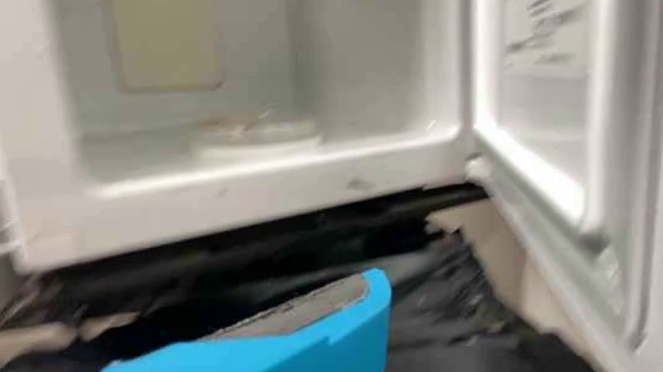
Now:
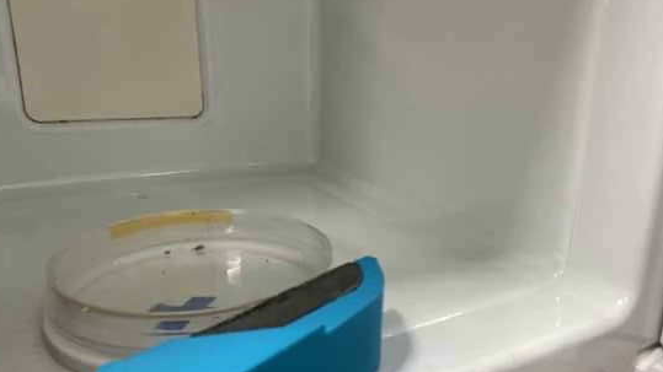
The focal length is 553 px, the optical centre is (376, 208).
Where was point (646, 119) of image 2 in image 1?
[451, 42]
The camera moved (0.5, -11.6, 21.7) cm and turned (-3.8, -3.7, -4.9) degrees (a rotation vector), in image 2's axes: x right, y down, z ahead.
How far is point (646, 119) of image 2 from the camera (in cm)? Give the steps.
Same point in image 1: (451, 42)
Lens distortion: small
Corrected for the turn = (451, 42) rotated by (3.8, 3.7, 4.9) degrees = (506, 8)
Parallax in x = 506 − 646 = -140 px
Pixels from centre = 506 − 376 = 130 px
Depth = (focal length × move right − pixels from centre × move ahead) ÷ parallax = (553 × 0.5 − 130 × 21.7) ÷ (-140) = (276.5 − 2821) ÷ (-140) = -2544.5 ÷ (-140) = 18.2 cm
